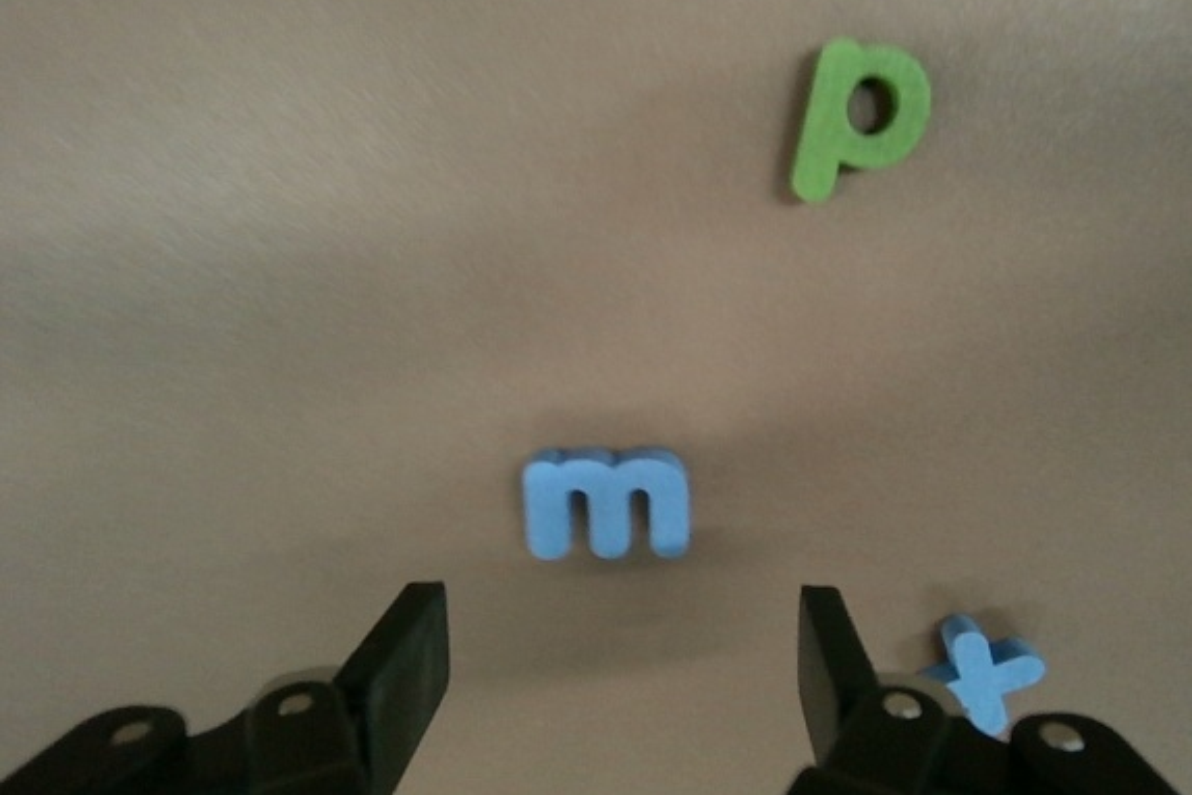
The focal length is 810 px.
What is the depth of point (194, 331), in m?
0.178
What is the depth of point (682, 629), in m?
0.196
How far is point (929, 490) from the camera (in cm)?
18.8
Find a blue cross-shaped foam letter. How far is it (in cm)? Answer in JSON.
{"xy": [985, 671], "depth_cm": 19.1}
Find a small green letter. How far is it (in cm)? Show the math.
Pixel: (833, 142)
Opposite edges: (807, 114), (918, 140)
Size in pixels = √((918 - 807)² + (140 - 114)²) = 114 px
Real size ≈ 2.3 cm
Distance = focal length · real size / size in pixels = 810 · 2.3 / 114 = 16.3 cm
